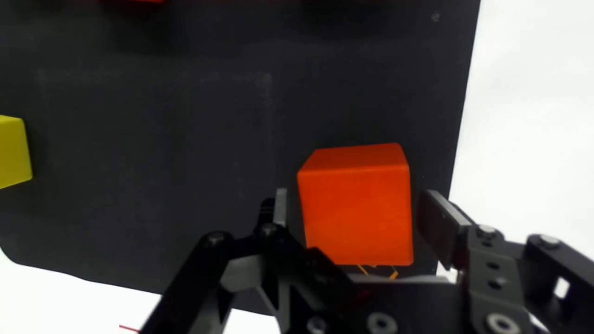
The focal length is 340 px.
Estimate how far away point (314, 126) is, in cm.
20.8
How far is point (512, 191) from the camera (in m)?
0.20
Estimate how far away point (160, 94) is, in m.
0.23
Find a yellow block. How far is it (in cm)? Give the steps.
Pixel: (15, 161)
Endpoints: (16, 118), (16, 183)
Size in the image = 183 - 118 = 65 px
True size ~ 5.0 cm
Depth = focal length * true size / size in the image = 340 * 5.0 / 65 = 26.2 cm
